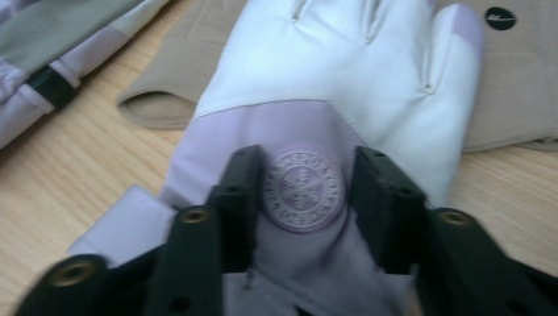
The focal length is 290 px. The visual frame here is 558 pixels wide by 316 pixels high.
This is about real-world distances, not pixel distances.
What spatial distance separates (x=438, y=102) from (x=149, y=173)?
13.0 centimetres

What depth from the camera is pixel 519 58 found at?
129 mm

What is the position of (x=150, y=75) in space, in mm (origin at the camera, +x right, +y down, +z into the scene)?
(-71, -45, 158)

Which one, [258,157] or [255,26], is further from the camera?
[255,26]

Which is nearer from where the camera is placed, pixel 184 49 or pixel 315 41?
pixel 315 41

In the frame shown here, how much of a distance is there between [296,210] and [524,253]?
0.288 ft

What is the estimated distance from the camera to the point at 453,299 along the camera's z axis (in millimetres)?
50

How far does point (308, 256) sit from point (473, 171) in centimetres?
8.4

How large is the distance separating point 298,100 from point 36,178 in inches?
5.85

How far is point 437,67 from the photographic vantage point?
104mm

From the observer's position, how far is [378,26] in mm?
109

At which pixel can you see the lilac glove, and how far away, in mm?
[342, 86], 97 mm

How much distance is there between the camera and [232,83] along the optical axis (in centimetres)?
10.1

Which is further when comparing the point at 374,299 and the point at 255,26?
the point at 255,26

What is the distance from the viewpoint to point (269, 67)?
0.100m

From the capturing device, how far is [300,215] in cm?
8.9

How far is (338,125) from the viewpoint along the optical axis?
0.305 feet

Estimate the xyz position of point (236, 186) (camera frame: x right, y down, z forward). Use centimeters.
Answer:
(-1.1, 0.7, 7.2)
